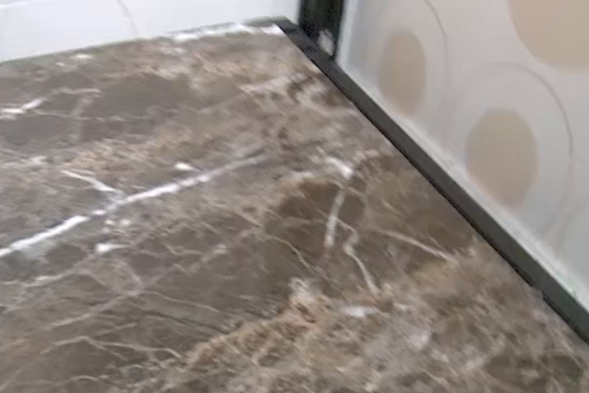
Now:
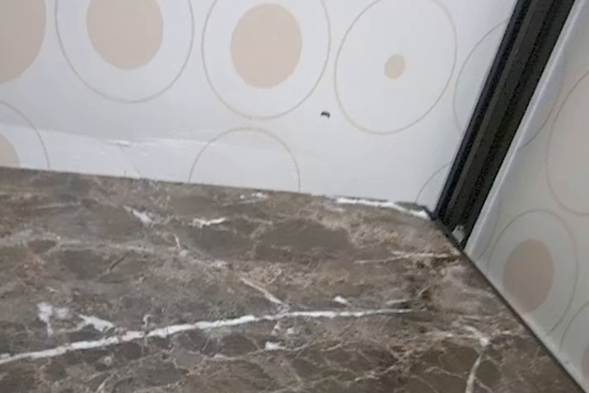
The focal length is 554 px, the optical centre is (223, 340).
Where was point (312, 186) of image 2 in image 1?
[147, 27]
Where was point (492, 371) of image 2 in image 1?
[355, 205]
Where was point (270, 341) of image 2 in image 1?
[102, 242]
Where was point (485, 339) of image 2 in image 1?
[348, 167]
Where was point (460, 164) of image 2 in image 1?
out of view
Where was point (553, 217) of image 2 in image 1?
out of view
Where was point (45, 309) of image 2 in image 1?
out of view
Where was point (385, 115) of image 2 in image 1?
out of view
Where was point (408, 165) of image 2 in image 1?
out of view
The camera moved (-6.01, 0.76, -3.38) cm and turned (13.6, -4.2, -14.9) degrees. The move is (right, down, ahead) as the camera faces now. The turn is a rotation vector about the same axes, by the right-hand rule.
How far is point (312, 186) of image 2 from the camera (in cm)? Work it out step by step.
Same point in image 1: (147, 27)
Lens distortion: small, but non-square pixels can throw off triangulation
Estimated depth ≈ 51.8 cm
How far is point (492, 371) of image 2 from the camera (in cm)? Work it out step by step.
Same point in image 1: (355, 205)
Lens distortion: small, but non-square pixels can throw off triangulation
Estimated depth ≈ 32.0 cm
